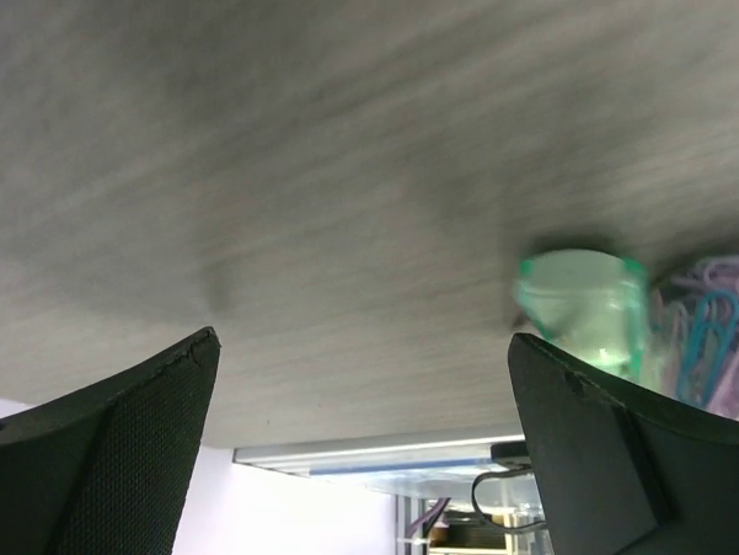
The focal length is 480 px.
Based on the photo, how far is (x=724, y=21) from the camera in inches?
2.48

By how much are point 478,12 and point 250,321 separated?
0.12 metres

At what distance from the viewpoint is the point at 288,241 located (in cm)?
11.4

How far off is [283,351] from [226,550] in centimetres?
28.2

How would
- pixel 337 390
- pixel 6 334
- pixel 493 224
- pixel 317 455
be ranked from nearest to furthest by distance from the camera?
pixel 493 224 → pixel 6 334 → pixel 337 390 → pixel 317 455

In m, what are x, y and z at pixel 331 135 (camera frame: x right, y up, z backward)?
(-0.007, 0.025, -0.084)

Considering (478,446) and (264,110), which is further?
(478,446)

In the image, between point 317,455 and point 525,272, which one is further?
point 317,455

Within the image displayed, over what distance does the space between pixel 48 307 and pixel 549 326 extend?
14.8cm

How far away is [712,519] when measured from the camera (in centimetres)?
6.3

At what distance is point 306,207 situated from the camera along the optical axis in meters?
0.10

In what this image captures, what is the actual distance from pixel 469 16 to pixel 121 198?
7.7 cm

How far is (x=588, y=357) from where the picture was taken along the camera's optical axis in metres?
0.12

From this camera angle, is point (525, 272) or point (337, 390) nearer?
point (525, 272)

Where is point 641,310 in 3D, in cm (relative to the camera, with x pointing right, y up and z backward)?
(6.8, -0.8, -11.8)

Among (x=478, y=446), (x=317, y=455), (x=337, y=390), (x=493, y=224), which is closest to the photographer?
(x=493, y=224)

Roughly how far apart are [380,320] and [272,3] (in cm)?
10.1

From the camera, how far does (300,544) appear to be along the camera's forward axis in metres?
0.45

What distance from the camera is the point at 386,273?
0.410 feet

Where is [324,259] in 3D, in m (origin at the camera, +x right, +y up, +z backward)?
(-0.011, 0.005, -0.120)

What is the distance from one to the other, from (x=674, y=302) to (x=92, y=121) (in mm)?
131

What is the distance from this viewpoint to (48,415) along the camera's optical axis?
8.3 centimetres

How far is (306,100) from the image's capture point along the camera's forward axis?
77 mm
